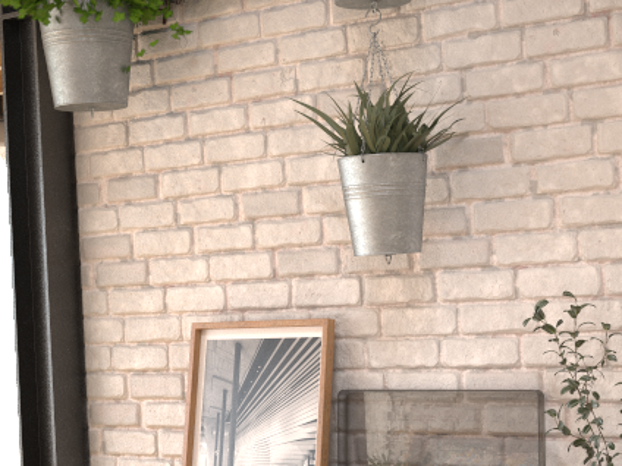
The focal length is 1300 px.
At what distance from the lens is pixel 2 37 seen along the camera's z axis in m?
3.52

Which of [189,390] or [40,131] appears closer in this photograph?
[189,390]

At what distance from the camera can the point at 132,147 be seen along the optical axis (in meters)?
3.37

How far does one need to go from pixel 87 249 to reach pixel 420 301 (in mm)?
1037

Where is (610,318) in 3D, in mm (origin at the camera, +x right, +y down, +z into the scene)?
(600, 173, 2560)

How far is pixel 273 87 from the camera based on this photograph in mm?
3087

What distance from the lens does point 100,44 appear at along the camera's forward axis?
3122mm

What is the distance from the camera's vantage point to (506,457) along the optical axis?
2.69 meters

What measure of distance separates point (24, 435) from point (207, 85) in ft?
3.44

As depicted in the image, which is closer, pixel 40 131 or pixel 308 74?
pixel 308 74

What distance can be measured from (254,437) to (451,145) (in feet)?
2.70

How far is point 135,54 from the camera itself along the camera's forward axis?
10.4 ft

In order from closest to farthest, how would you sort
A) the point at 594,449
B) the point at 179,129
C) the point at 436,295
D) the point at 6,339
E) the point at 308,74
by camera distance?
the point at 594,449 < the point at 436,295 < the point at 308,74 < the point at 179,129 < the point at 6,339

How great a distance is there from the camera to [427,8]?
2.82 metres

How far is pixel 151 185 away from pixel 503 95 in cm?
103

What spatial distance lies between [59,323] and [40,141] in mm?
469

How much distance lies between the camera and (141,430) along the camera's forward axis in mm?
3368

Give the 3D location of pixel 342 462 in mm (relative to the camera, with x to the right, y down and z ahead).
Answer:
(72, 514, 2933)

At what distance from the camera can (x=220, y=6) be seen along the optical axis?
10.4ft

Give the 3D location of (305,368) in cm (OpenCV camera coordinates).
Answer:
(-1, 31, 297)

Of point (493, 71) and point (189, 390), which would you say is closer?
point (493, 71)

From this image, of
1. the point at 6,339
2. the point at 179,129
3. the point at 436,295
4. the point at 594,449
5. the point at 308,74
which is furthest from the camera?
the point at 6,339

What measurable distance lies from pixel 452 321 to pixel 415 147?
0.41 meters
